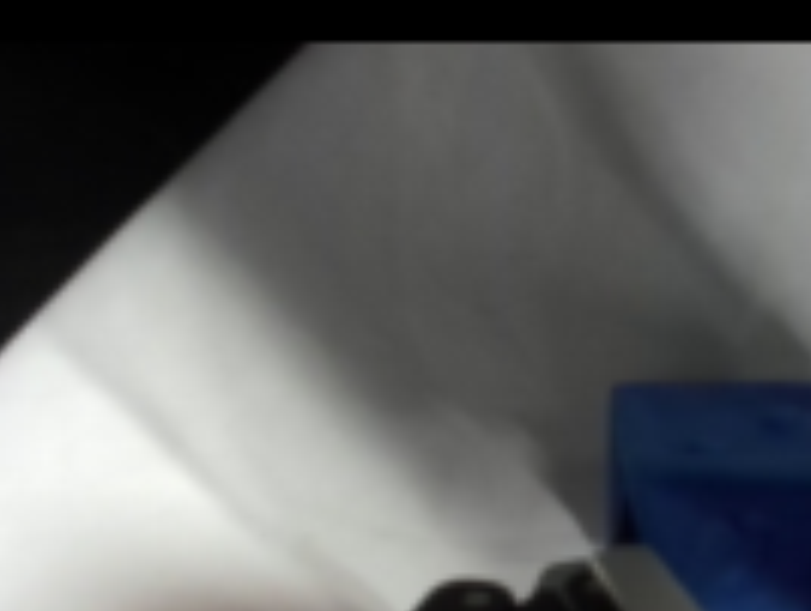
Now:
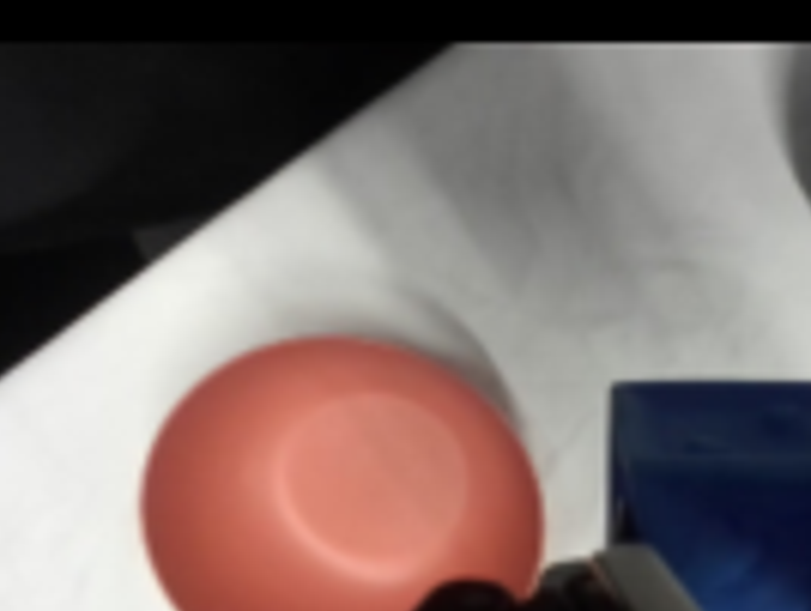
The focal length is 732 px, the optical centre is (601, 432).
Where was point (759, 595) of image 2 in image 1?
moved
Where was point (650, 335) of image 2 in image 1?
hidden
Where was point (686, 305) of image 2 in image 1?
hidden
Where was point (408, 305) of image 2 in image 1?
[254, 560]
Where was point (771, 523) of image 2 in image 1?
moved
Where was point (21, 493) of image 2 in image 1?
out of view
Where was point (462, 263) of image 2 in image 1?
[339, 476]
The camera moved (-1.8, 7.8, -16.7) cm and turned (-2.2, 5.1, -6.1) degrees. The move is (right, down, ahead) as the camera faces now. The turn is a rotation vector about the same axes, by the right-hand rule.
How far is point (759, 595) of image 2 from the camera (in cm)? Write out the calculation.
Same point in image 1: it moved, so can't triangulate
Depth by eye ≈ 12.8 cm
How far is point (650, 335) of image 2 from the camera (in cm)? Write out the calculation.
Same point in image 1: hidden, so can't triangulate
Depth by eye ≈ 36.4 cm
